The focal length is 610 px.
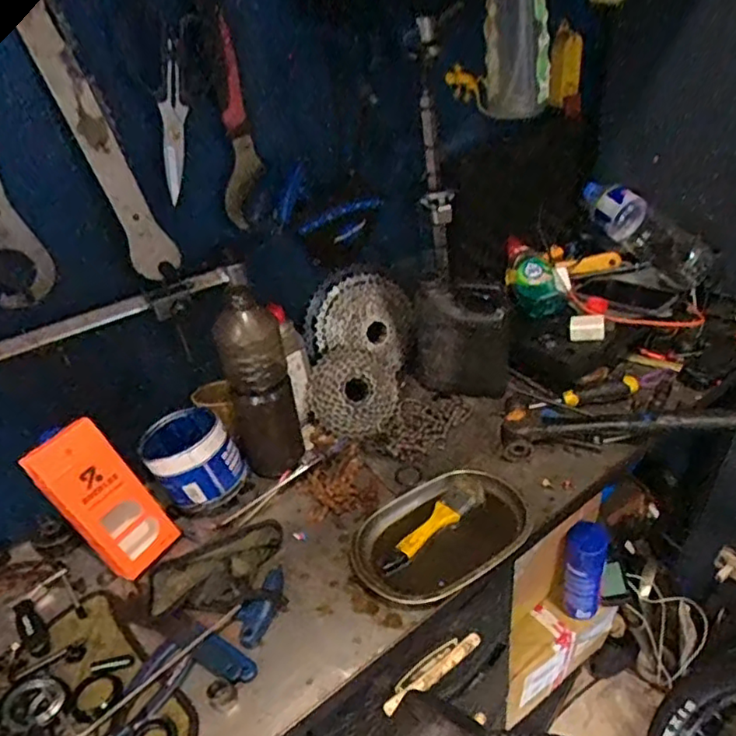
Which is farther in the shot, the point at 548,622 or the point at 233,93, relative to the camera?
the point at 548,622

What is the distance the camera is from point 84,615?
0.684 metres

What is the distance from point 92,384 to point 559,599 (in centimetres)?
84.1

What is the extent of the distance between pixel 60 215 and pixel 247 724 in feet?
1.729

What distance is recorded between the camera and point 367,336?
90.2 cm

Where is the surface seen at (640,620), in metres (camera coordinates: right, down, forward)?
(0.544, 0.504, 1.131)

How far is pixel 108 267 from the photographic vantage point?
686mm

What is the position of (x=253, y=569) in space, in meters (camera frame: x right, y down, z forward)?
(-0.128, 0.228, 0.687)

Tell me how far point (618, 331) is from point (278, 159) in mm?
526

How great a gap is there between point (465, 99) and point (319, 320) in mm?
383

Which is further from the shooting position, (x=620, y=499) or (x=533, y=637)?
(x=620, y=499)

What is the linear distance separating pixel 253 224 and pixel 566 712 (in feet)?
3.915

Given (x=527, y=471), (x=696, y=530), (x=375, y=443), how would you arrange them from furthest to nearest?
(x=696, y=530) > (x=375, y=443) > (x=527, y=471)

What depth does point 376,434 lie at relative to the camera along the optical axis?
2.874 ft

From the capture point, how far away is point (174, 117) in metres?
0.658

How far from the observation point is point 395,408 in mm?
902

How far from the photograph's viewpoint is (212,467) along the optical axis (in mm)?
748

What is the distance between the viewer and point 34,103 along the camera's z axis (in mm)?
609

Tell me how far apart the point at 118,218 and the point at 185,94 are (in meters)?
0.139

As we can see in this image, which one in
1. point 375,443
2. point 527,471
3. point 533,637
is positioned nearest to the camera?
point 527,471

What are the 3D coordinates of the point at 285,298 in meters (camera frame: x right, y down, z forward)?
(-0.106, -0.090, 0.844)

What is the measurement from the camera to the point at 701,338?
91.4 cm

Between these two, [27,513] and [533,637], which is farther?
[533,637]
